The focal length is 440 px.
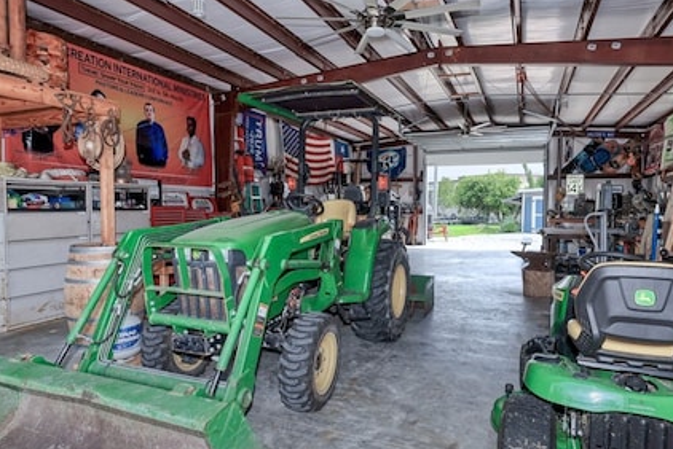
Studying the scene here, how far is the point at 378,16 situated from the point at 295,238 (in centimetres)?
247

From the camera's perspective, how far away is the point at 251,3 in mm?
4953

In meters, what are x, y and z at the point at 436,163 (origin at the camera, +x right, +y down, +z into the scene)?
(3.48, -2.12, 15.10)

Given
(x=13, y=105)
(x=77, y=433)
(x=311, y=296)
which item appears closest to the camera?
(x=77, y=433)

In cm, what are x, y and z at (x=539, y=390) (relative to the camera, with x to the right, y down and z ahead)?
(79, 65, 166)

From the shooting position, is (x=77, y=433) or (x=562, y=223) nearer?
(x=77, y=433)

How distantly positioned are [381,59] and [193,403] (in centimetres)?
591

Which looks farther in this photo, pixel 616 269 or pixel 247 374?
pixel 247 374

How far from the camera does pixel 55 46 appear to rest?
14.0ft

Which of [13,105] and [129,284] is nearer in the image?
[129,284]

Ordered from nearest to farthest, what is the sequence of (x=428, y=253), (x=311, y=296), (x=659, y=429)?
1. (x=659, y=429)
2. (x=311, y=296)
3. (x=428, y=253)

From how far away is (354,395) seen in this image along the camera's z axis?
2949mm

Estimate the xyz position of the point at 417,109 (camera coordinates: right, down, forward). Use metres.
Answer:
(1.85, -2.64, 9.98)

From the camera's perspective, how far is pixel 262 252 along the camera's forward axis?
234 cm

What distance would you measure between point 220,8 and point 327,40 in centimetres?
151

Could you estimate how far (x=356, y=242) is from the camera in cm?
364

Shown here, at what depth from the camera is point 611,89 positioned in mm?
7911

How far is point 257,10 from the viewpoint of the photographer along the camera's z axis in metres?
5.10

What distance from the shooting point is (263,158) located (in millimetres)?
8939

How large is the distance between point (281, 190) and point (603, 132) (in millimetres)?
8905

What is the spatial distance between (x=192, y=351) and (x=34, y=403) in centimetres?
76

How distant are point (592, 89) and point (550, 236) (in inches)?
118

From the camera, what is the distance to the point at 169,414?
1607 millimetres
